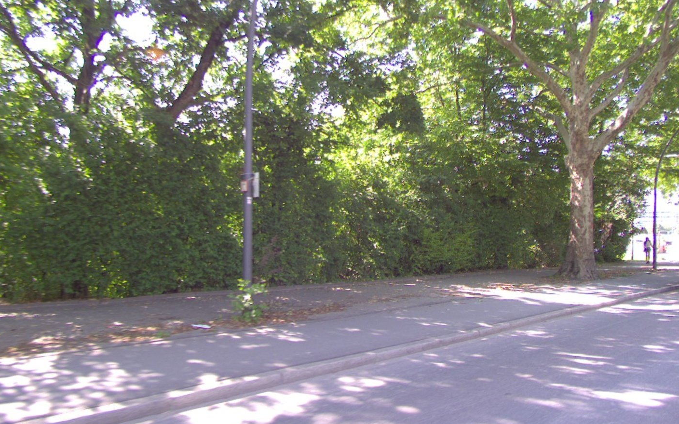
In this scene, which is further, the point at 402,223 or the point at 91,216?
the point at 402,223

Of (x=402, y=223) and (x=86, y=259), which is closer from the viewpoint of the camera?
(x=86, y=259)

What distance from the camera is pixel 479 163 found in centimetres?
2353

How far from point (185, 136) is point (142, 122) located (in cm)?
167

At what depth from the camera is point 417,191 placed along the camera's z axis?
18.2 m

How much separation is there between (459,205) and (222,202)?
417 inches

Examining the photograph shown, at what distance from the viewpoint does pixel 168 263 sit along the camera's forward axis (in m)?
10.3

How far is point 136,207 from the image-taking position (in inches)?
383

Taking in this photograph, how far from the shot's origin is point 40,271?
28.5 feet

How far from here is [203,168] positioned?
1108cm

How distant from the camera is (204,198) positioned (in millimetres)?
10818

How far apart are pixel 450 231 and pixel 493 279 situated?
2.51m

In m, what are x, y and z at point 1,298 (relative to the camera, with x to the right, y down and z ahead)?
(-7.26, 1.76, 9.56)

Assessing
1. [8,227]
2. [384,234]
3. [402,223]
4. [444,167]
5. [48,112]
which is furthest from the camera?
[444,167]

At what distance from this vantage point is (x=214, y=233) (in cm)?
1116

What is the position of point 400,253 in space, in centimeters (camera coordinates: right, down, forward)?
(208, 139, 1680)

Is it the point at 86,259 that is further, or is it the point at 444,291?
the point at 444,291

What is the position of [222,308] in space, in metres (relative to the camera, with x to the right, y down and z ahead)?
(-2.28, 1.80, 9.06)

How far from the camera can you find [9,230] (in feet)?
26.3

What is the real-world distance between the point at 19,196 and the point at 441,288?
1047 cm

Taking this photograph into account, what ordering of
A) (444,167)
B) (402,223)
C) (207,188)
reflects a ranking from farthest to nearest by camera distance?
(444,167), (402,223), (207,188)

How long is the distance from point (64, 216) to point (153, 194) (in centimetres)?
175

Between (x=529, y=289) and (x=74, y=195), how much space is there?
39.2 ft
